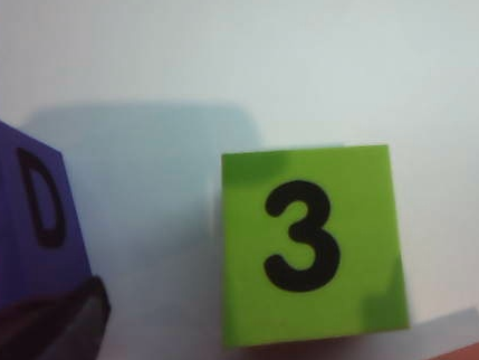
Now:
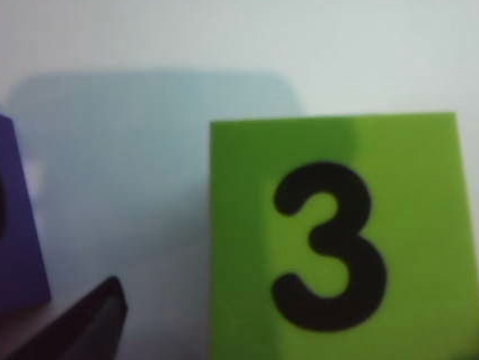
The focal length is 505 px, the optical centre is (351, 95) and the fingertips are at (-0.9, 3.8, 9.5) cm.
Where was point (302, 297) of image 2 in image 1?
[284, 269]
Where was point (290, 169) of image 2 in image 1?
[276, 186]
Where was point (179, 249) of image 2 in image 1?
[189, 249]
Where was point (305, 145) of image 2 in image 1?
[287, 170]
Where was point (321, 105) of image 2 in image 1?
[285, 134]
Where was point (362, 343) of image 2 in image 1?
[323, 300]
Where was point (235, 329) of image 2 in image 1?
[240, 291]
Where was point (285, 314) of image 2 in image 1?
[273, 281]
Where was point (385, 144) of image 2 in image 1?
[341, 168]
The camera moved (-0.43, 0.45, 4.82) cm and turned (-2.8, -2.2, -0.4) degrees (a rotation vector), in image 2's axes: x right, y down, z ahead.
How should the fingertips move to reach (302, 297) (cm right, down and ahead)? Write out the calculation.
Same point in image 1: (284, 269)
Lens distortion: small
Corrected for the turn = (284, 269) rotated by (2.8, 2.2, 0.4) degrees = (303, 241)
Shift in y = 241 - 297 = -56 px
Pixels from centre = 241 - 95 = 146 px
Depth = (focal length * move down - pixels from centre * move ahead) / shift = (505 * 0.45 - 146 * 4.82) / (-56) = (227.25 - 703.72) / (-56) = -476.47 / (-56) = 8.5 cm
Right of the camera = (x - centre x) * depth / focal length = (302 - 351) * 8.5 / 505 = -0.8 cm
Down from the camera = (y - centre y) * depth / focal length = (297 - 95) * 8.5 / 505 = 3.4 cm
Offset = (right, down, depth) - fingertips = (-0.8, 3.4, 8.5) - (-0.9, 3.8, 9.5) = (0.1, -0.4, -1.0) cm
Between the fingers? yes
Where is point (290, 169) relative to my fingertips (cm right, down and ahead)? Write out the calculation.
Same point in image 1: (276, 186)
Lens distortion: small
Corrected for the turn = (276, 186) rotated by (2.8, 2.2, 0.4) degrees = (296, 160)
Shift in y = 160 - 169 = -9 px, too small to triangulate
Depth by eye ≈ 9.4 cm
Right of the camera = (x - centre x) * depth / focal length = (290 - 351) * 9.4 / 505 = -1.1 cm
Down from the camera = (y - centre y) * depth / focal length = (169 - 95) * 9.4 / 505 = 1.4 cm
Offset = (right, down, depth) - fingertips = (-1.1, 1.4, 9.4) - (-0.9, 3.8, 9.5) = (-0.2, -2.4, -0.1) cm
Between the fingers? no
